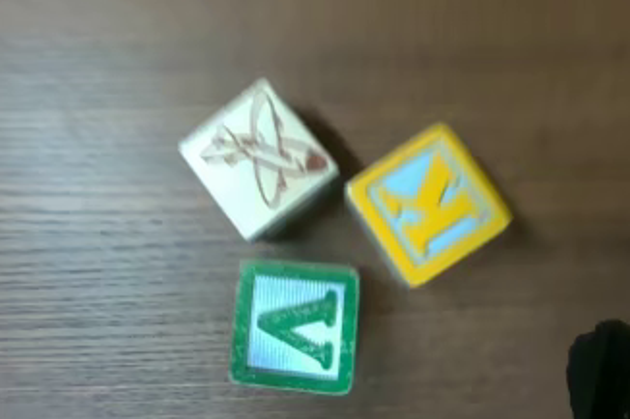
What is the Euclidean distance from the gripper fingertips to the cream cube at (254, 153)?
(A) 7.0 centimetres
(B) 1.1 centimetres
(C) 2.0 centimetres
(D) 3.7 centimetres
(A) 7.0 centimetres

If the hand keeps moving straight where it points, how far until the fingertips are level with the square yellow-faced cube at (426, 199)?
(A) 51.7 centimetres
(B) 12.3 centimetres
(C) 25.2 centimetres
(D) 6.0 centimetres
(D) 6.0 centimetres

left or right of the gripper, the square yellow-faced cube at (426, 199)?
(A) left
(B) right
(B) right

